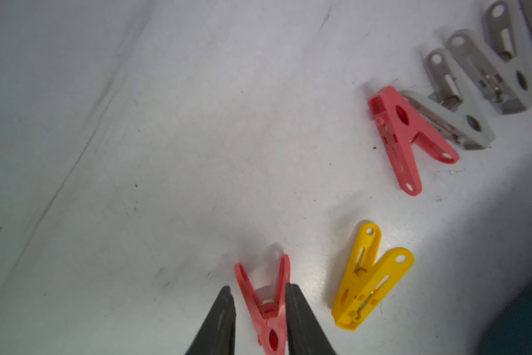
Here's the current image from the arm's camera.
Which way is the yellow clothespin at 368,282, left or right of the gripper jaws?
The lateral correction needed for the yellow clothespin at 368,282 is to the right.
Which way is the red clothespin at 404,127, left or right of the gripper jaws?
The lateral correction needed for the red clothespin at 404,127 is to the right.
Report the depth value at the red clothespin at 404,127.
From where the picture was taken, the red clothespin at 404,127 is about 10.2 centimeters away.
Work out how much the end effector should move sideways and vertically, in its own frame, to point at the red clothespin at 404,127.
The alignment correction needed for the red clothespin at 404,127 in the tool frame is 7.5 centimeters to the right and 6.4 centimeters up.
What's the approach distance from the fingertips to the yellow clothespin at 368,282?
The along-axis distance from the fingertips to the yellow clothespin at 368,282 works out to 0.5 centimeters.
